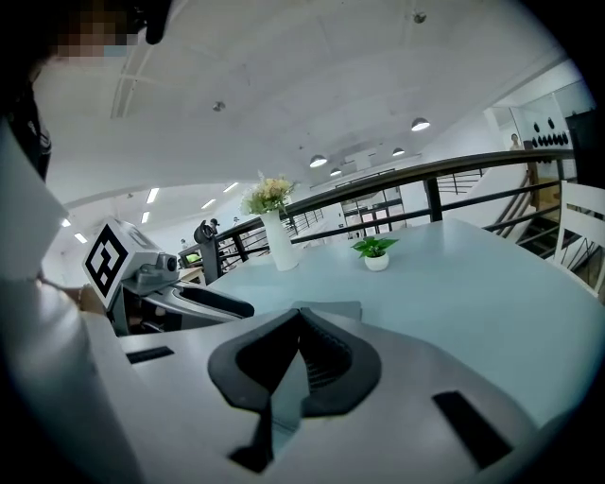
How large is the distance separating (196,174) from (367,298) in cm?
332.9

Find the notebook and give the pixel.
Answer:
(333, 311)

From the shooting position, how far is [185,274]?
1288 millimetres

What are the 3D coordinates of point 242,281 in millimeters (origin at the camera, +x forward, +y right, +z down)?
(576, -260, 184)

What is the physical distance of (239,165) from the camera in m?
3.128

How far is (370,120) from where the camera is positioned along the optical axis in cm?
353.5

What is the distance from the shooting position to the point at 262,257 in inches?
34.15

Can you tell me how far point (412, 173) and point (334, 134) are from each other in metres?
4.855

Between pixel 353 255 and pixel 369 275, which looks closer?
pixel 369 275

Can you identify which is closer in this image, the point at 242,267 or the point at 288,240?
the point at 288,240

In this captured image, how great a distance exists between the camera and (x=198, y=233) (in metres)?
1.052

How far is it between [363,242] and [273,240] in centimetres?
32.7

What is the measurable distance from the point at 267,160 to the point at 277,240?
13.305 feet

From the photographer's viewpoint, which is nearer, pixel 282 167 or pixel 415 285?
pixel 415 285

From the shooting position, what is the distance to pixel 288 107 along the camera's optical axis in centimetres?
267.8

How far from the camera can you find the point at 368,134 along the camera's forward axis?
410.0cm

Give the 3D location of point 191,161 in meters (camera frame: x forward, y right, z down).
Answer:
(2.122, -2.128, -1.483)

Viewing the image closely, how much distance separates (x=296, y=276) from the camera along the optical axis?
0.476 m
